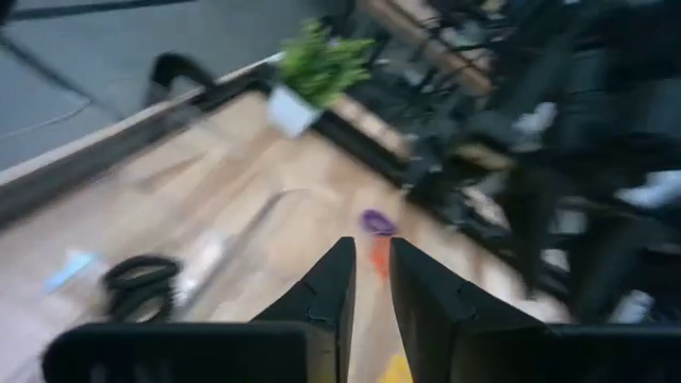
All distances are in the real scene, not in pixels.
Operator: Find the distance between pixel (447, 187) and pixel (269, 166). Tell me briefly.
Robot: That's roughly 30.0 centimeters.
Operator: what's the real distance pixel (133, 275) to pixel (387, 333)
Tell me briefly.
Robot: They're about 26.4 centimeters apart.
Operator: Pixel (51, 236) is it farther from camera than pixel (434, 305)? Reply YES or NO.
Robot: YES
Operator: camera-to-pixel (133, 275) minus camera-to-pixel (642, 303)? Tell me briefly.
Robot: Something like -28.2 centimeters.
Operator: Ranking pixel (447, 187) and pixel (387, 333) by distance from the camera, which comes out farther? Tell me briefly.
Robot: Pixel (447, 187) is further.
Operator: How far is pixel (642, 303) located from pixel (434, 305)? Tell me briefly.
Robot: The distance is about 71.1 centimeters.
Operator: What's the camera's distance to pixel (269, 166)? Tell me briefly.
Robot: It's roughly 47.6 centimeters from the lens.
